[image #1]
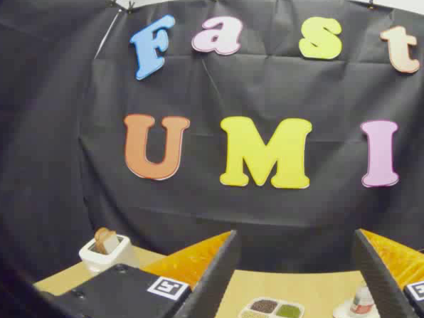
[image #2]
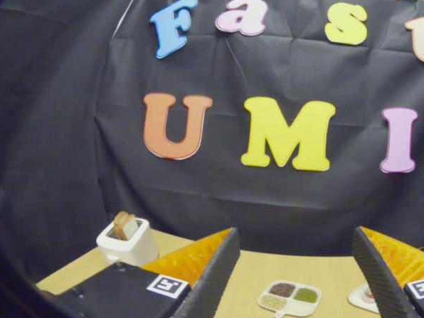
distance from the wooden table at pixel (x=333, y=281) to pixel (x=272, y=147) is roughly 605 mm
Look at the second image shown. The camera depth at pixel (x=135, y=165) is 1017 mm.
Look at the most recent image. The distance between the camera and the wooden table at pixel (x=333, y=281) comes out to 571 mm.
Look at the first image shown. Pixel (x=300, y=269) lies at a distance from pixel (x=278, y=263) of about 94 mm.
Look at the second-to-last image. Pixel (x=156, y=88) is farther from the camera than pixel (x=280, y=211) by 152 mm.
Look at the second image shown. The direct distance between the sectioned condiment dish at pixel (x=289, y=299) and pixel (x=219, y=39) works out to 1116 mm.
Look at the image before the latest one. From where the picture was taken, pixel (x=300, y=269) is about 803 mm away.
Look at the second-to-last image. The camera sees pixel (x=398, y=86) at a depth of 674 mm.
